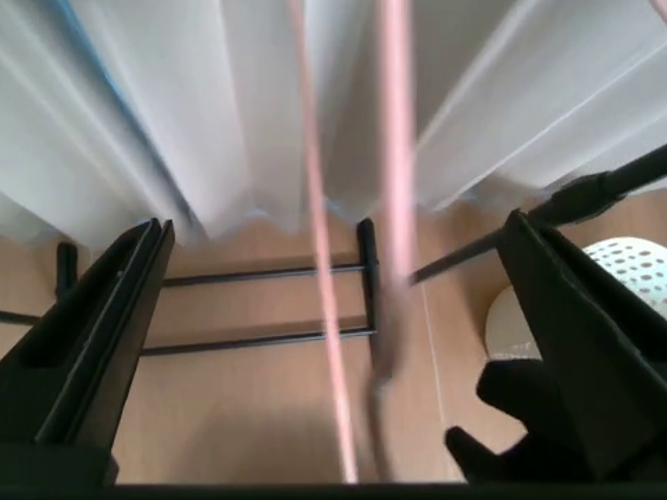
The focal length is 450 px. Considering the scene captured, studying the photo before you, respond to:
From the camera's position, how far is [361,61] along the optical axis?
672 millimetres

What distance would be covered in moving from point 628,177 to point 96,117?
56.2 cm

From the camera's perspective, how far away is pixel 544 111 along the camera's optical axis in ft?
2.436

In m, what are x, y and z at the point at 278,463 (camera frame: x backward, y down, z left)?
(-1.058, 0.502, 0.131)

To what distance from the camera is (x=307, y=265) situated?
3.906 ft

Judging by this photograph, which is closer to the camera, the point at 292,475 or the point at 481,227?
the point at 292,475

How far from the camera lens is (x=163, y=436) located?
103.2 cm

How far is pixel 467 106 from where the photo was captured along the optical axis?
815 millimetres

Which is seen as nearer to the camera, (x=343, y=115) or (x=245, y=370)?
(x=343, y=115)

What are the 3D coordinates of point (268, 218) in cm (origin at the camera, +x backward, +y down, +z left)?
(-117.6, -8.1, 17.0)

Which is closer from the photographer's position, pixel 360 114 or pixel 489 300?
pixel 360 114

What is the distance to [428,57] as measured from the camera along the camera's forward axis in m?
0.595

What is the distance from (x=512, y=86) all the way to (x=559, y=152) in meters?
0.291

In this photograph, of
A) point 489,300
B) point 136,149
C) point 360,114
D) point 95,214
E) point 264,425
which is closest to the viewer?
point 136,149

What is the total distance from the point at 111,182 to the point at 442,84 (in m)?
0.647

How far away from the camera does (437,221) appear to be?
127.6 cm

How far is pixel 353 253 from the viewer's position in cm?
121.5

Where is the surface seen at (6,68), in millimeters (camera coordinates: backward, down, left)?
(-517, -219, 394)

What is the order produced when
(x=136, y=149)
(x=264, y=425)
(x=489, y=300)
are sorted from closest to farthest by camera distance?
(x=136, y=149)
(x=264, y=425)
(x=489, y=300)

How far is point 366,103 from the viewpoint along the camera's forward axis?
75.9 cm

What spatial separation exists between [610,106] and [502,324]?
51.5 cm

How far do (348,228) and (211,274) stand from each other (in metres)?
0.379

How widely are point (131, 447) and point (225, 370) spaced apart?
0.274 metres
